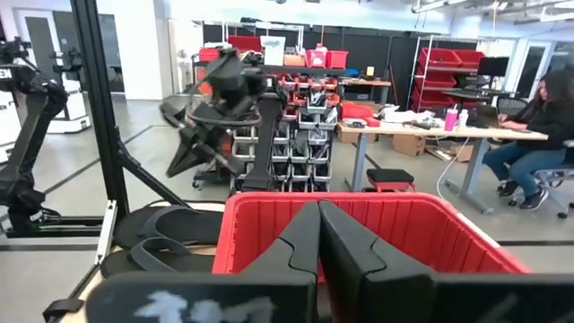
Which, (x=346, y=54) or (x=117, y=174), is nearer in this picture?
(x=117, y=174)

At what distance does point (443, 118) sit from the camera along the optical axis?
2460mm

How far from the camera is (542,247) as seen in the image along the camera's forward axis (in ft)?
7.172

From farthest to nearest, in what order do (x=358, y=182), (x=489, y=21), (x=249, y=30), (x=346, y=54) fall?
(x=489, y=21), (x=249, y=30), (x=358, y=182), (x=346, y=54)

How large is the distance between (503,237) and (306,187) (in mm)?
1628

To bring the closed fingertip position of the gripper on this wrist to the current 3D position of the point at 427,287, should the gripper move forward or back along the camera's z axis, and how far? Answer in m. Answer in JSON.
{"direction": "back", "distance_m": 0.072}

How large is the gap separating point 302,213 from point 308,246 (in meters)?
0.022

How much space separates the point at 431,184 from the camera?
3.050 meters

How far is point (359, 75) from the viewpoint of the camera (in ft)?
13.776

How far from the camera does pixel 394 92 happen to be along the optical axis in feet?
14.085

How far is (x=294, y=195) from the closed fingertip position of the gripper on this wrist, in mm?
469

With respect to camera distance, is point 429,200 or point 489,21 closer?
point 429,200

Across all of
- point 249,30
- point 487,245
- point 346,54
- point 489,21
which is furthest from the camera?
point 489,21

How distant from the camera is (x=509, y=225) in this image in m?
2.457

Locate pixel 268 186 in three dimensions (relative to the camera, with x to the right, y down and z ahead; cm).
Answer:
(-5.2, 6.1, 76.3)

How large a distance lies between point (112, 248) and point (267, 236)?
0.407 meters

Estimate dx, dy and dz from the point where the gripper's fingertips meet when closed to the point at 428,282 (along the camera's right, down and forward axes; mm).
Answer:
(7, -3, -72)

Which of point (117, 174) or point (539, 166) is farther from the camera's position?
point (539, 166)

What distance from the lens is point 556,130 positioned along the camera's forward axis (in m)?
2.358

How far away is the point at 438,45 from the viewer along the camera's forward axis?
4.365 m

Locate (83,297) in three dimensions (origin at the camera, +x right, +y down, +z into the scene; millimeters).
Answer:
(-399, 263, 559)

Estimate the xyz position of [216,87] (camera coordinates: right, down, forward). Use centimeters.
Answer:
(-12.1, -12.8, 49.0)

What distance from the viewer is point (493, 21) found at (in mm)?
4704

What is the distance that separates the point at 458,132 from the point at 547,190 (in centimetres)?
126.3

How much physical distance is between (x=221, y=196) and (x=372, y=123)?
4.748ft

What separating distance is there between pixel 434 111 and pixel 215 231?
2.466 meters

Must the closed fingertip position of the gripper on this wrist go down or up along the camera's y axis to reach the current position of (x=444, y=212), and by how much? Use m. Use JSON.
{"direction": "down", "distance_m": 0.076}
